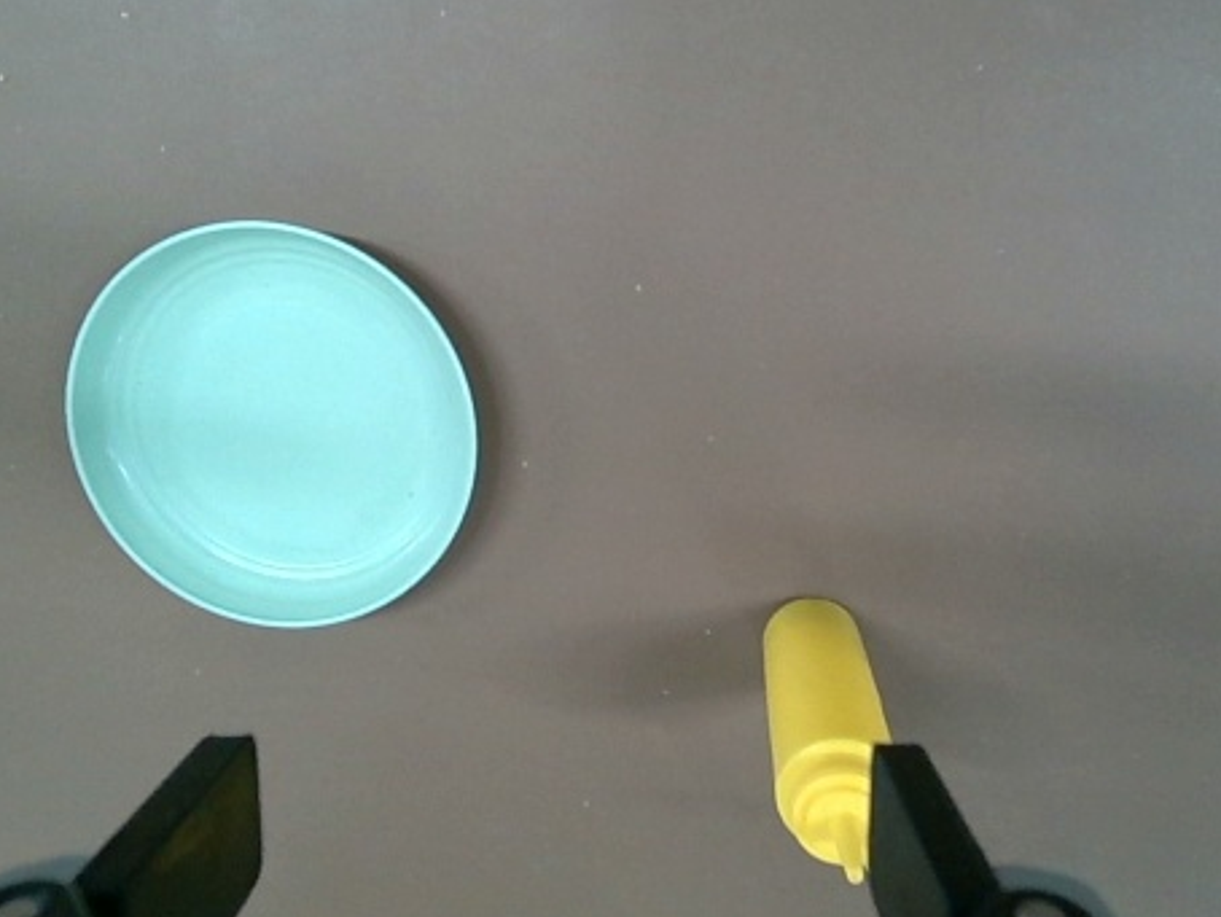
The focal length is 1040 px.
Query: relative to the mint green plate located at (x=272, y=434), is the yellow squeeze bottle located at (x=824, y=697) left or right in the picture?
Result: right
Query: Down or up in the picture: which way must the mint green plate located at (x=272, y=434) go to end up at the yellow squeeze bottle located at (x=824, y=697)?
Result: down
Query: Is the mint green plate located at (x=272, y=434) too wide for the robot's fingers, which open to 6 inches?
Result: yes
